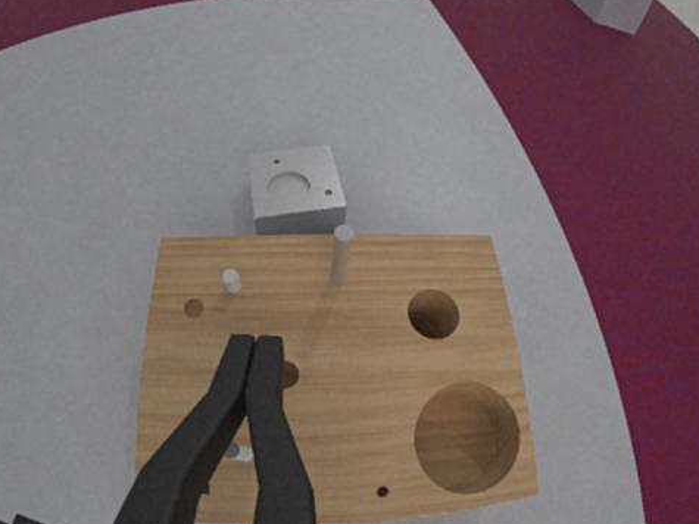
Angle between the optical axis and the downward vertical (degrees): 30°
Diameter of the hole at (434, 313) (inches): 1.0 in
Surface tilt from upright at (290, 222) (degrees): 0°
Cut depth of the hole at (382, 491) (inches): 0.3 in
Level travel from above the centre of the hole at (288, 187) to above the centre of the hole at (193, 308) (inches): 4.4 in
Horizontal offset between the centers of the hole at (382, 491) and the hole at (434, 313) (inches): 3.4 in
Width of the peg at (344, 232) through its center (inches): 0.3 in
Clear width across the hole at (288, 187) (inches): 1.1 in
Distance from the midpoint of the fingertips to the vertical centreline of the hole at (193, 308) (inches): 1.9 in
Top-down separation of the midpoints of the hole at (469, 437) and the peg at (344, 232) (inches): 3.9 in
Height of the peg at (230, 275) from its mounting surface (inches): 0.4 in
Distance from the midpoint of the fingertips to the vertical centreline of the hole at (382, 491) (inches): 2.8 in
